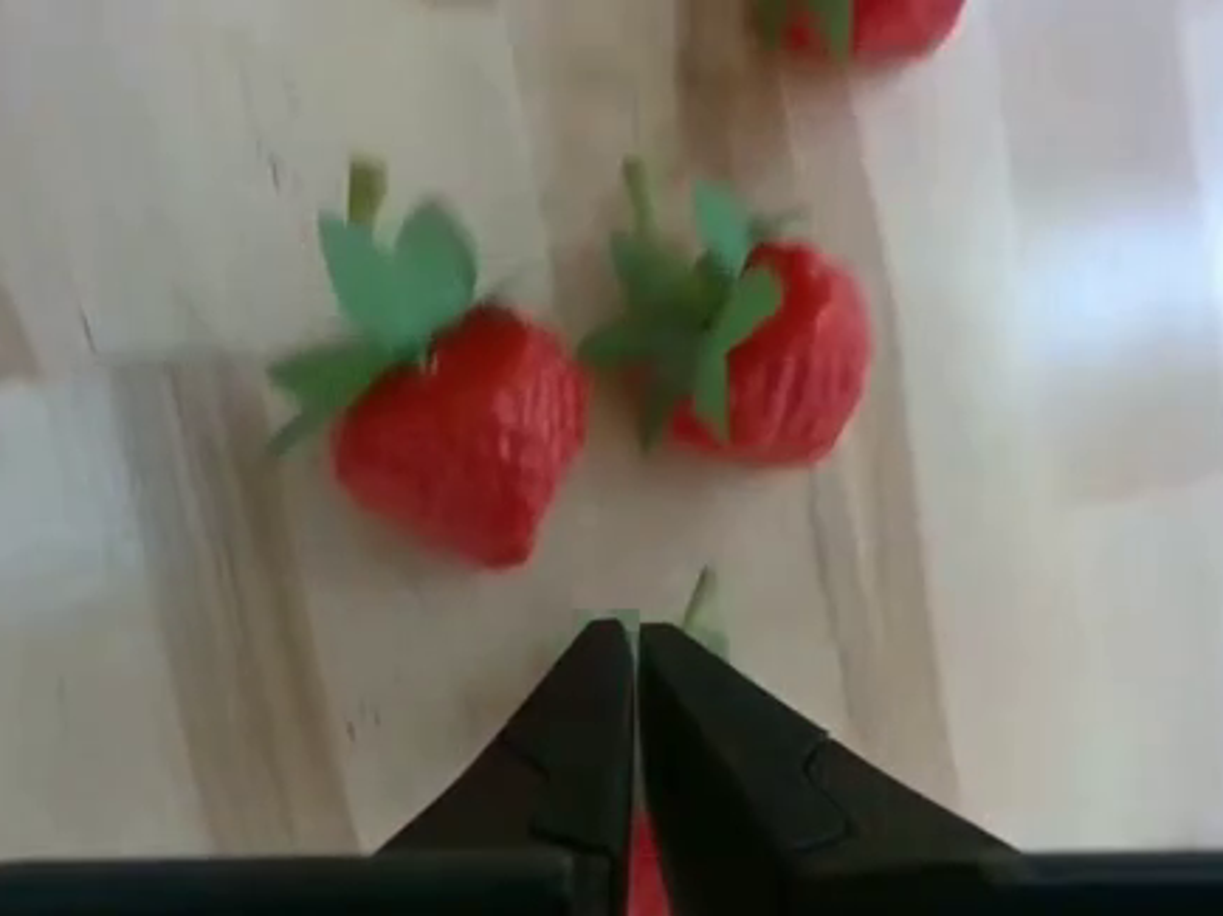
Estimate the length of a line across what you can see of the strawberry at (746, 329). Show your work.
True size: about 3.6 cm
Endpoints: (625, 299), (869, 360)
Size in pixels = sqrt((869 - 625)^2 + (360 - 299)^2) = 252 px
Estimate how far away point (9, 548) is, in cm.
11.7
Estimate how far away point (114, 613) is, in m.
0.121
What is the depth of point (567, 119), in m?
0.138
